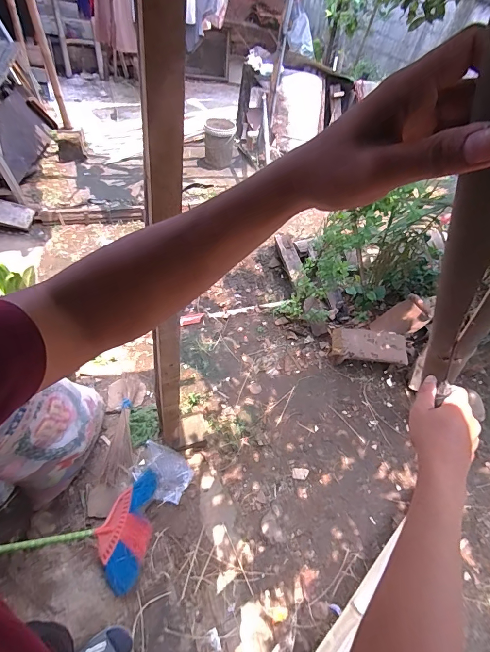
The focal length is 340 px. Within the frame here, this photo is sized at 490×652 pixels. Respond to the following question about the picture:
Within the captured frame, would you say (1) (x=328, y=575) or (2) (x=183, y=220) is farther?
(1) (x=328, y=575)

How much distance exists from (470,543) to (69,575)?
1.610 meters

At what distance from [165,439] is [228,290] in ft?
4.173

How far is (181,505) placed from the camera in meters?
1.467

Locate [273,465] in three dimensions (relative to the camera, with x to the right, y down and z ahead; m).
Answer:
(0.138, 0.654, 1.657)

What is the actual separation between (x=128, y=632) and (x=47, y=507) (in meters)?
0.520

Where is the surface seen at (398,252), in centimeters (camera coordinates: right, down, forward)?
(109.0, -52.8, 235.5)

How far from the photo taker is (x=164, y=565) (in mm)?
1336

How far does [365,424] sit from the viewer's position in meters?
1.849

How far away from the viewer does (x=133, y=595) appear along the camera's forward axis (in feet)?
4.118

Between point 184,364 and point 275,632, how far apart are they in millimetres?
1190

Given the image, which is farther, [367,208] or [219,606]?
[367,208]

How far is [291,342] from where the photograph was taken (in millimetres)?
2168

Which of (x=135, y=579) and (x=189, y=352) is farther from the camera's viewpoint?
(x=189, y=352)

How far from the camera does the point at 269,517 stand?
4.953ft

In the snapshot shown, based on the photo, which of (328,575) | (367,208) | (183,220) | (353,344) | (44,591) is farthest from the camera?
(353,344)

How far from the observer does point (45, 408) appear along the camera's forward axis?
3.934 ft

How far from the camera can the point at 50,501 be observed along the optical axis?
138.4 cm

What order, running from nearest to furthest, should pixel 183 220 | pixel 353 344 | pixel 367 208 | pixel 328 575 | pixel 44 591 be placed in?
1. pixel 183 220
2. pixel 44 591
3. pixel 328 575
4. pixel 367 208
5. pixel 353 344

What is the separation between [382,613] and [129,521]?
4.250 feet

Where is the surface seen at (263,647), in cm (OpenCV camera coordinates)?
(6.7, 109.7, 124.1)

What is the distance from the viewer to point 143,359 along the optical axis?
6.455ft

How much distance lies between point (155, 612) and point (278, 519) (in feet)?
1.798
